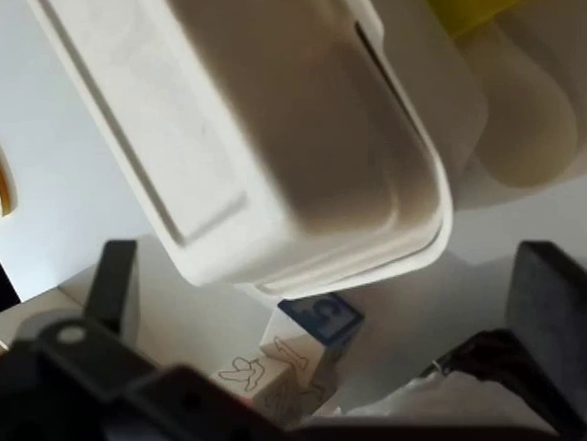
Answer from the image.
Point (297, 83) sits 0.18 m from the camera.
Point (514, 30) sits 0.24 m from the camera.
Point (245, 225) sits 0.21 m from the camera.
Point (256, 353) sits 0.34 m from the camera.
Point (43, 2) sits 0.26 m from the camera.
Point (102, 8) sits 0.23 m from the camera.
